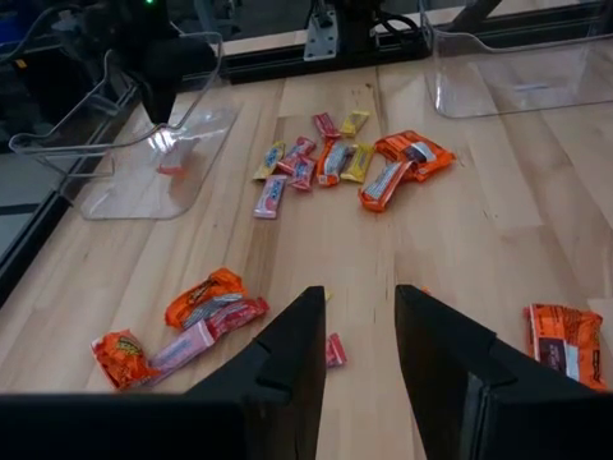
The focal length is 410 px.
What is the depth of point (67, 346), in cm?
35.7
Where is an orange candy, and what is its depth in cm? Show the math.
Pixel: (225, 283)
Edges: (165, 317), (238, 278)
Size in the image = sqrt((238 - 165)^2 + (317 - 278)^2) = 83 px
True size: about 6.7 cm
Distance from the camera = focal length * true size / size in the image = 410 * 6.7 / 83 = 33.1 cm
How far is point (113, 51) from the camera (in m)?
0.426
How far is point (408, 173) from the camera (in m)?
0.425
